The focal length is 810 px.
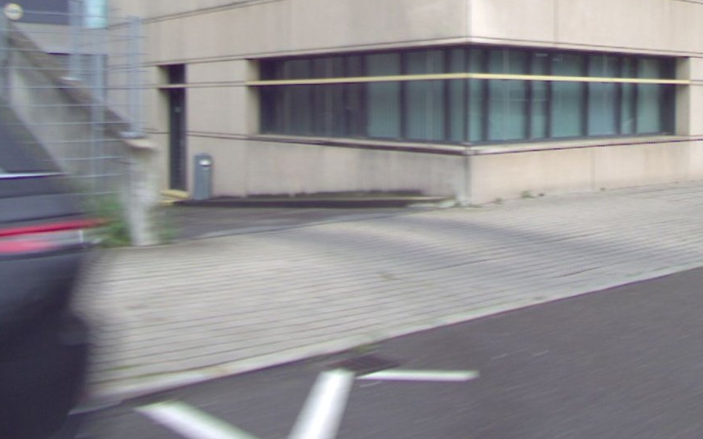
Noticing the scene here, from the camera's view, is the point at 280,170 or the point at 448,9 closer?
the point at 448,9

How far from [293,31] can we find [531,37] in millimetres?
5414

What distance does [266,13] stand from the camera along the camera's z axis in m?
17.8

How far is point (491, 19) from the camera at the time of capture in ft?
43.5

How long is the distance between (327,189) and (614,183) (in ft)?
18.7

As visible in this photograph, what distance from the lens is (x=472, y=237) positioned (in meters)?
9.76

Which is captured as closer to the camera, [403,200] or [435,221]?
[435,221]

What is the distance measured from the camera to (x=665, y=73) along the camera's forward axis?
16.6m

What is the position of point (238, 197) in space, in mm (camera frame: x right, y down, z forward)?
(-2525, -498, 18485)

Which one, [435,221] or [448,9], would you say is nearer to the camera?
[435,221]

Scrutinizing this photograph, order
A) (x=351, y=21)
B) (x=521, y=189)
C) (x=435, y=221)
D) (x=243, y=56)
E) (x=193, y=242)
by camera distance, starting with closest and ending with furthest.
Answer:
(x=193, y=242) → (x=435, y=221) → (x=521, y=189) → (x=351, y=21) → (x=243, y=56)

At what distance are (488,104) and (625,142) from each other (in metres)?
3.54

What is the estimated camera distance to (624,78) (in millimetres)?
16661

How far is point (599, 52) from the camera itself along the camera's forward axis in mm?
16346

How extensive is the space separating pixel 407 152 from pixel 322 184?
271 centimetres

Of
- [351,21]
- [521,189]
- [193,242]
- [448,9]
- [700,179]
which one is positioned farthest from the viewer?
[700,179]

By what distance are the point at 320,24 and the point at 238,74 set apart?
3.41 m

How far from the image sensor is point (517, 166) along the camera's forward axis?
45.8ft

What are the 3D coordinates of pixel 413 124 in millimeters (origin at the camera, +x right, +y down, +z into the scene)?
(1181, -1733, 15301)

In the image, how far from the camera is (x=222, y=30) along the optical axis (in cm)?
1929

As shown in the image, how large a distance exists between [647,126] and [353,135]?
667 cm

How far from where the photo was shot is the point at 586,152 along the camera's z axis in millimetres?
15208

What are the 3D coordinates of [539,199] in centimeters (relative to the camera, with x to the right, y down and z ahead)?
(309, -32, 1326)
